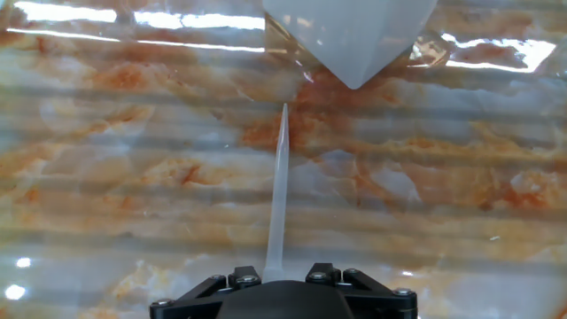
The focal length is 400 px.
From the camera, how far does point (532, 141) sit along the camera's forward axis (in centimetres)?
32.3

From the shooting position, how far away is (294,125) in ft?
1.073

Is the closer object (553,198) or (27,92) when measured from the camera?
(553,198)

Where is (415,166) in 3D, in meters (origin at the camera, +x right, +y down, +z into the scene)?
(0.101, 0.001, 0.315)

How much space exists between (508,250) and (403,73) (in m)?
0.162

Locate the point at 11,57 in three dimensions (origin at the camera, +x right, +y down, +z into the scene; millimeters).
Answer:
(-241, -95, 350)

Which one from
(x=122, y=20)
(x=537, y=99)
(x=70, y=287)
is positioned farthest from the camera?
(x=122, y=20)

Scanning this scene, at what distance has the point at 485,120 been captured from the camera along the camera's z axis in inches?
12.97

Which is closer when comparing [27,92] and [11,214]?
[11,214]

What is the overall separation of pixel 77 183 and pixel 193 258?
4.29 inches

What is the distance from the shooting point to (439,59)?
351mm

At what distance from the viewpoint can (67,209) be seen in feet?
0.985

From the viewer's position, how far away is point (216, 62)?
34.9 centimetres

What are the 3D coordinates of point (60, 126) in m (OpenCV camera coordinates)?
(-0.183, -0.032, 0.325)

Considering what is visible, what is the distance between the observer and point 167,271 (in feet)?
0.932

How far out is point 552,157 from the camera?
1.042 ft

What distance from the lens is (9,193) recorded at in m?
0.305

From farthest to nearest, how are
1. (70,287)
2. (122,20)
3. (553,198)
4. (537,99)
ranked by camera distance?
(122,20) > (537,99) > (553,198) > (70,287)

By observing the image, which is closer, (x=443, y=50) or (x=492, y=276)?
(x=492, y=276)

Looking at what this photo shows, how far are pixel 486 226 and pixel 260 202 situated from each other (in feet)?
0.555

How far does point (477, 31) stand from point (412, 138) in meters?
0.128

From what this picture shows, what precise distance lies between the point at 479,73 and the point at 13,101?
395 millimetres

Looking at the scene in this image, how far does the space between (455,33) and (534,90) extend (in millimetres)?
83
